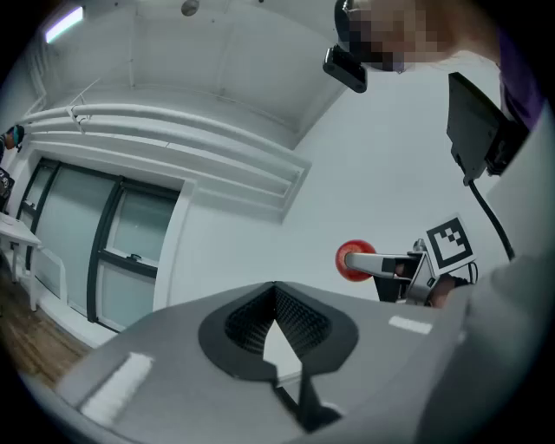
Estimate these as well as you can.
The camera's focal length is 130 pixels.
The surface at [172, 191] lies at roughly 1.17 meters from the camera.
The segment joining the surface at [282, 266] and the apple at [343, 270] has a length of 1.02 meters.
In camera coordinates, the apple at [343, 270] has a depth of 0.23 meters.
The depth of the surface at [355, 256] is 0.21 meters.
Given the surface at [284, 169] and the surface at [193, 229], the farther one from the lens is the surface at [284, 169].
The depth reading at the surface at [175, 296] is 0.78 meters.
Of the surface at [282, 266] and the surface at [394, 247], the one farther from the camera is the surface at [282, 266].
